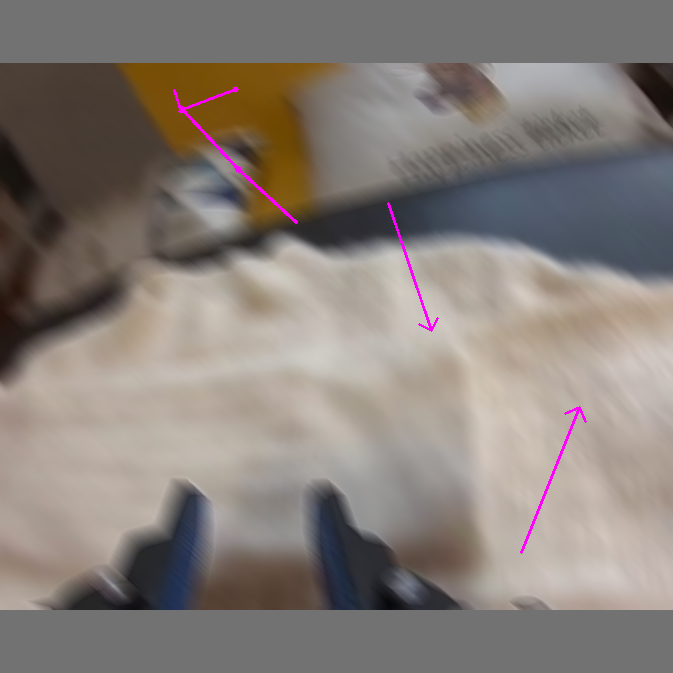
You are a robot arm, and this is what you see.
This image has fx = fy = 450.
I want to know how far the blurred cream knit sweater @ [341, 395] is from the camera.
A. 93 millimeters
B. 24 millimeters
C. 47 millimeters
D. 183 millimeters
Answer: D. 183 millimeters
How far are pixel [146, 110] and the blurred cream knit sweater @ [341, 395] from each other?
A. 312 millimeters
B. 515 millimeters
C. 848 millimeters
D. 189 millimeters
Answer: C. 848 millimeters
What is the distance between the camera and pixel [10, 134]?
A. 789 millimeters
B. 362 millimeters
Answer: A. 789 millimeters
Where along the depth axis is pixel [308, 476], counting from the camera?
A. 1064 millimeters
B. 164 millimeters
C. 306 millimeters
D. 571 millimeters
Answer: B. 164 millimeters
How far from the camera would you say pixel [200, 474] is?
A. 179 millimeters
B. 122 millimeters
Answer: A. 179 millimeters
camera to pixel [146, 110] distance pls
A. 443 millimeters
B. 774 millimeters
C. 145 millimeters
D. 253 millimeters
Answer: B. 774 millimeters
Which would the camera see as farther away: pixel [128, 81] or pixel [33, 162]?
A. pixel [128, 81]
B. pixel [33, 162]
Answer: B. pixel [33, 162]
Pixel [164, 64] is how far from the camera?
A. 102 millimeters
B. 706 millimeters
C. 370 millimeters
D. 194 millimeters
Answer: B. 706 millimeters
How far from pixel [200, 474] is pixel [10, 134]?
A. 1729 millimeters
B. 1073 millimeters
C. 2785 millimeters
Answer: B. 1073 millimeters
